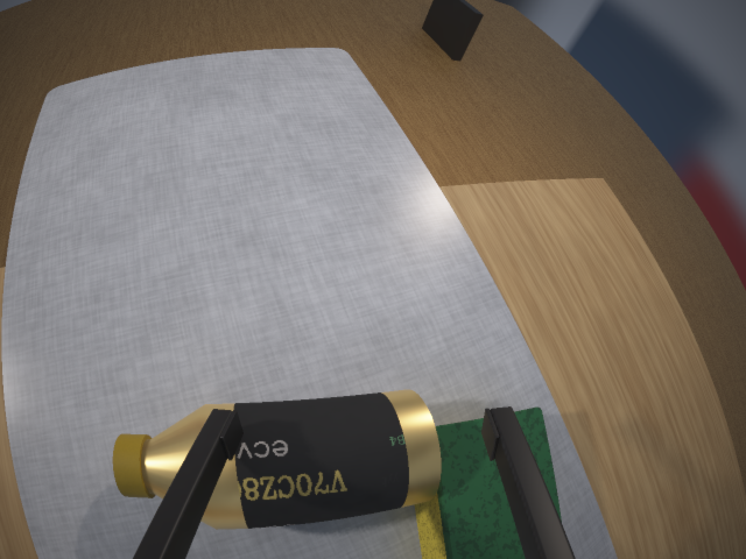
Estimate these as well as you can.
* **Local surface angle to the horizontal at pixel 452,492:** 0°
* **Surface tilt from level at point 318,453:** 5°
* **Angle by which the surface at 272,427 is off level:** 30°
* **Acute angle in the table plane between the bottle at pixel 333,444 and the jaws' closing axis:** 9°
